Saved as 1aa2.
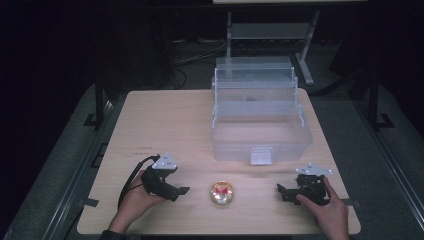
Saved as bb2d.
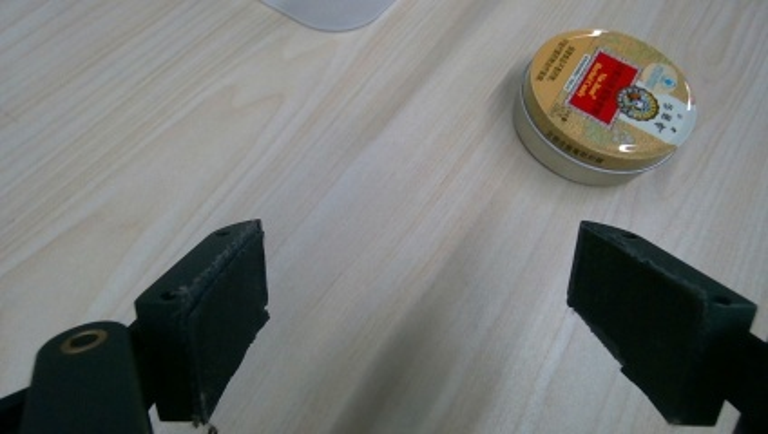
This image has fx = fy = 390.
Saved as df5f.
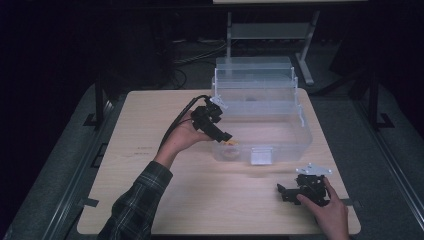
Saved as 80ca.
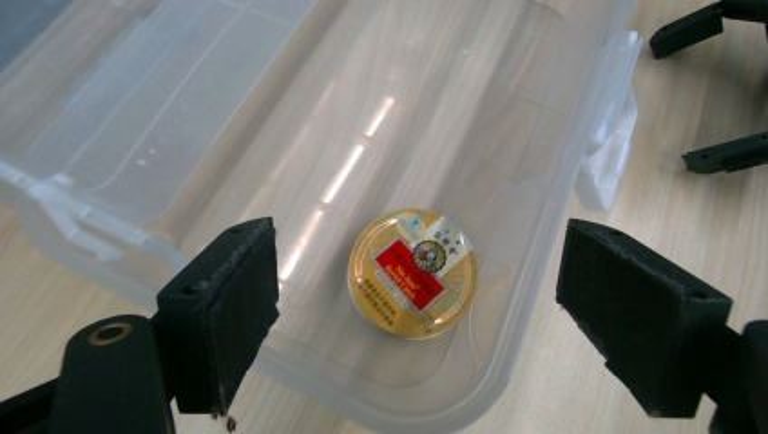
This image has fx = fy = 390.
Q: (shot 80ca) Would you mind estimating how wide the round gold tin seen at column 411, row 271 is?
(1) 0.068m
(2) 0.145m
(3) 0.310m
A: 1
